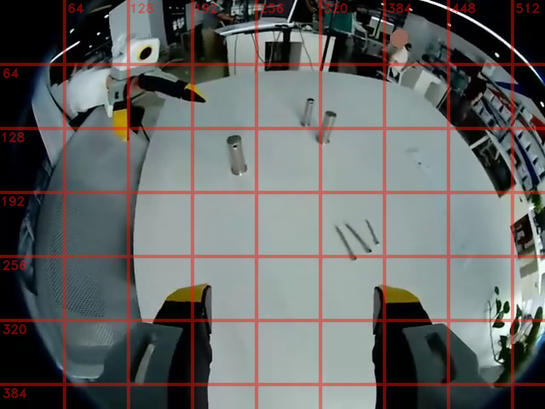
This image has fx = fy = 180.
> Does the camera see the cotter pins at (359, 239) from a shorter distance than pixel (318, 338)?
Nope.
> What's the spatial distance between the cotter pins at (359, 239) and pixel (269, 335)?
~17.3 cm.
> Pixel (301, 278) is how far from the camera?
~20.8 cm.
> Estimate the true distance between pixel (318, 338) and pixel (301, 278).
~8.2 cm.
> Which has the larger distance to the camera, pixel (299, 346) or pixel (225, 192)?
Pixel (225, 192).
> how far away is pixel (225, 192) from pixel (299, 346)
~23.0 cm.
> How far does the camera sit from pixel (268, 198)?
~25.5 cm.
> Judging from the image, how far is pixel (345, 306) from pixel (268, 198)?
~17.9 cm.
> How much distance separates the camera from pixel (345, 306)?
~19.4 cm.
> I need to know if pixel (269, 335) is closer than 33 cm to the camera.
Yep.
